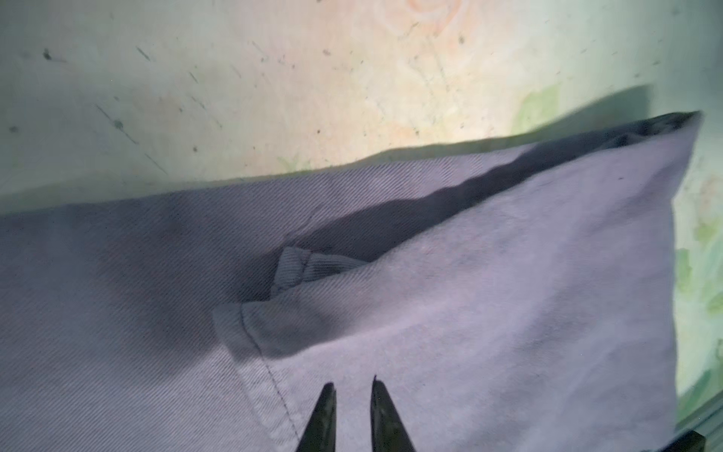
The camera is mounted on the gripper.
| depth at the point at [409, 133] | 0.132 meters. |
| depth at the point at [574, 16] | 0.151 meters. |
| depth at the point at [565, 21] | 0.150 meters. |
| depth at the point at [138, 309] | 0.107 meters. |
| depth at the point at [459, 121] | 0.140 meters. |
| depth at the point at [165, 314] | 0.110 meters. |
